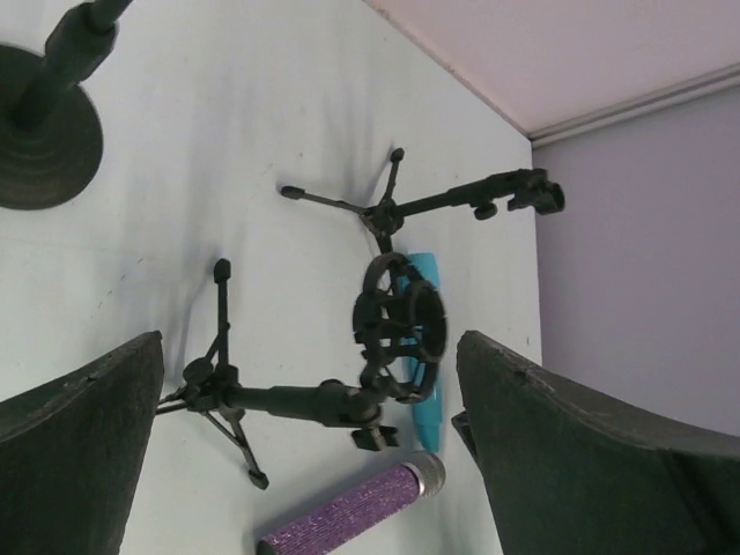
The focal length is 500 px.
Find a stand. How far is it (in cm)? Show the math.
Position in the image: (5, 116)
Edge pixels: (5, 45), (60, 202)
Span in the image = √((60 − 5)² + (202 − 45)²) = 166 px
Real span ≈ 10.5 cm
Depth = focal length × real span / span in the image = 500 × 10.5 / 166 = 31.6 cm
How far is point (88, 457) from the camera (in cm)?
9.9
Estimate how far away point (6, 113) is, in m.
0.314
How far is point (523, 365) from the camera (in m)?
0.108
